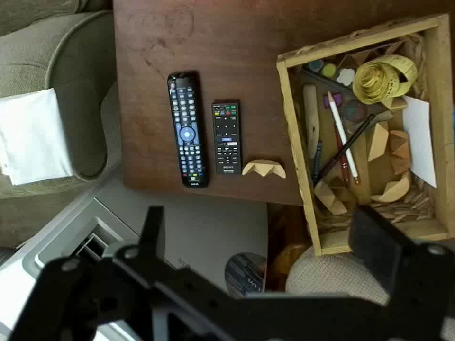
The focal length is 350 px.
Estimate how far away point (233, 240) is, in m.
0.888
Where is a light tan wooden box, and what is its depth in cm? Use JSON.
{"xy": [449, 142], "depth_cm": 45.9}
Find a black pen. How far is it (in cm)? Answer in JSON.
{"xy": [359, 132], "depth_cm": 55.5}
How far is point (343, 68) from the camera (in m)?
0.530
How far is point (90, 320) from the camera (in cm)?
11.3
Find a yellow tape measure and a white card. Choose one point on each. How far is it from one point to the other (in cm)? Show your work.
Yellow tape measure: pixel (381, 78), depth ≈ 50.1 cm
White card: pixel (419, 137), depth ≈ 52.1 cm
Difference across the image ≈ 10.7 cm
Depth difference = 52.1 - 50.1 = 2.0 cm
Total distance = √(difference across the image² + depth difference²) = √(10.7² + 2.0²) = 10.9 cm
